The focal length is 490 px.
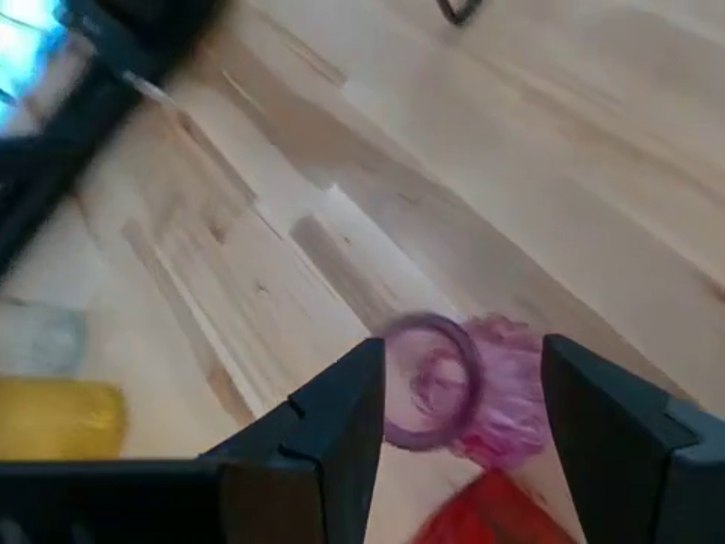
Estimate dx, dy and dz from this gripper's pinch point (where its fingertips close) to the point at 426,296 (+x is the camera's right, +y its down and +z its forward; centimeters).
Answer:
(1.2, -0.5, 15.4)

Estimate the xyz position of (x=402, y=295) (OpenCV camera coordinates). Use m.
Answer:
(0.023, 0.013, 0.269)

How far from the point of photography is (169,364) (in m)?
0.346

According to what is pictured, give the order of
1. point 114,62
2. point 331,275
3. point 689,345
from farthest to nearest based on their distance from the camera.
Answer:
1. point 114,62
2. point 331,275
3. point 689,345

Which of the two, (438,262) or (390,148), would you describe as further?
(390,148)

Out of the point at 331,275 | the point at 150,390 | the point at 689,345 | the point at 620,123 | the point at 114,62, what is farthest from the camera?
the point at 114,62

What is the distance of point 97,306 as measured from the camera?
403 mm

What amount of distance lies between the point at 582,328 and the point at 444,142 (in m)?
0.130

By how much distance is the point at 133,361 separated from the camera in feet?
1.198

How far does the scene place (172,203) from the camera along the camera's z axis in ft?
1.274

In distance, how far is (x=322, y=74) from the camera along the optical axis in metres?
0.343

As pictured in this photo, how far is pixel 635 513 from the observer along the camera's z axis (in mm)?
64

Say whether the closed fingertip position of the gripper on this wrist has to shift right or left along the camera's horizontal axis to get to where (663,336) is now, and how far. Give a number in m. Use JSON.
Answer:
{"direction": "right", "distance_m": 0.107}

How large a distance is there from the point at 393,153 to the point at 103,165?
0.943ft

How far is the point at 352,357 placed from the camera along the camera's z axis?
9.3 cm

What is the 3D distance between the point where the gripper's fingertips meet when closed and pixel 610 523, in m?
0.044

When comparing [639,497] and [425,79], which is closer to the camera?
[639,497]

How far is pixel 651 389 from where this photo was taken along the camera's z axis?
7.2cm

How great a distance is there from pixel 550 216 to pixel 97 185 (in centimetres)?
38.6

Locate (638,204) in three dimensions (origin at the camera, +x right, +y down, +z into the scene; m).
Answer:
(0.129, -0.032, 0.216)

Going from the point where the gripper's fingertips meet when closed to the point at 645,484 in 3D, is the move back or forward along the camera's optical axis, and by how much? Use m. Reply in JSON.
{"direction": "back", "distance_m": 0.046}

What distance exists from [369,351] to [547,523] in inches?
6.21

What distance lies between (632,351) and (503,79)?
0.163 m

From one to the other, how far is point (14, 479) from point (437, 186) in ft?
0.832

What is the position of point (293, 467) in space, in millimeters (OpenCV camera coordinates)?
(-7, 21, 55)

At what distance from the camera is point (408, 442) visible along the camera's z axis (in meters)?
0.131
